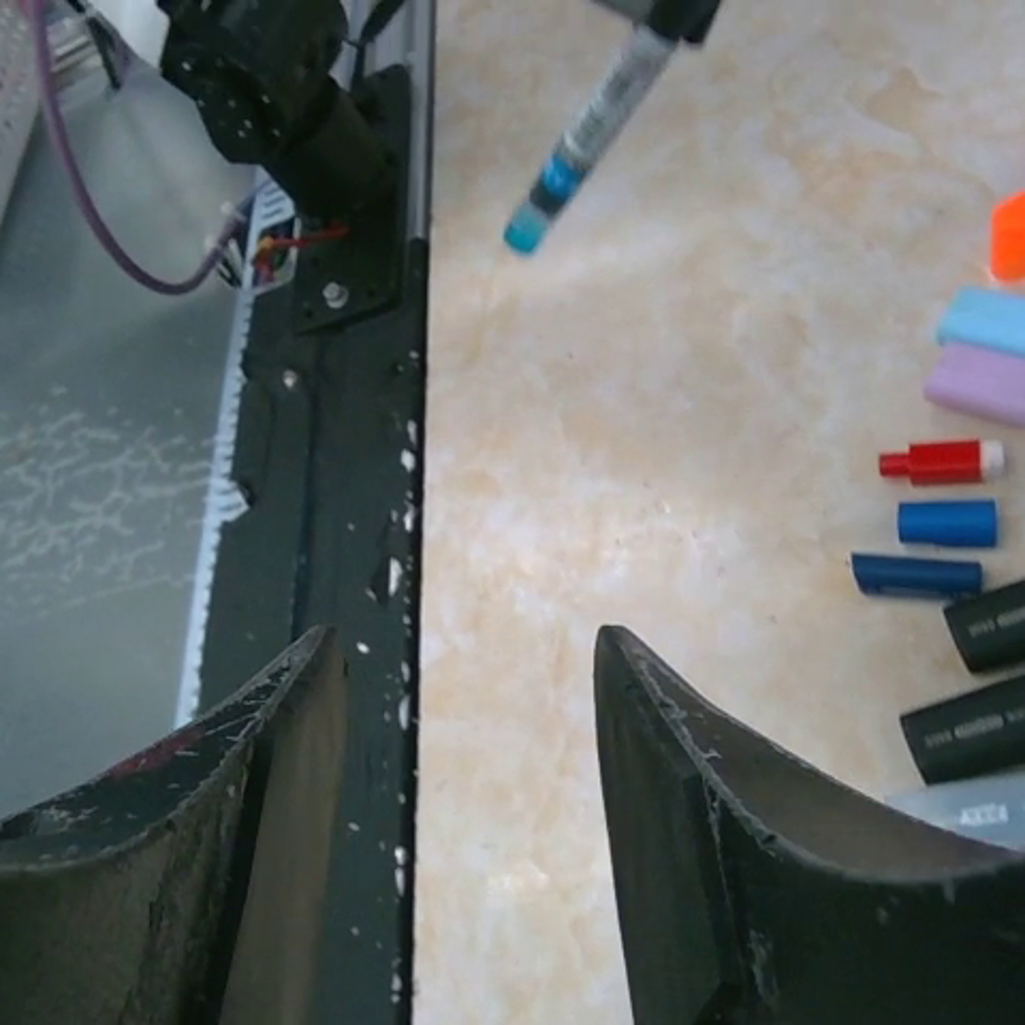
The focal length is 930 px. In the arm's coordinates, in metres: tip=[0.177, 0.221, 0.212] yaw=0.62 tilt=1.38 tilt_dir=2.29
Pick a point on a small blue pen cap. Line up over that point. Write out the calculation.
Small blue pen cap: pixel (957, 524)
Where the gripper would land: (731, 835)
Error right in the picture ≈ 0.090 m
Error up in the picture ≈ 0.094 m
Picture right, in the arm's axes = (cos(yaw), sin(yaw)) = (cos(0.62), sin(0.62)) = (0.814, 0.581)
Picture up, in the arm's axes = (-sin(yaw), cos(yaw)) = (-0.581, 0.814)
Move = error right × picture right + error up × picture up = 0.090 × (0.814, 0.581) + 0.094 × (-0.581, 0.814) = (0.019, 0.129) m
Target = tip + move = (0.177, 0.221) + (0.019, 0.129) = (0.196, 0.350) m
Distance to move = √(0.019² + 0.129²) = 0.130 m
Lined up before moving (within 0.02 m)? 0.130 ≥ 0.02, so no
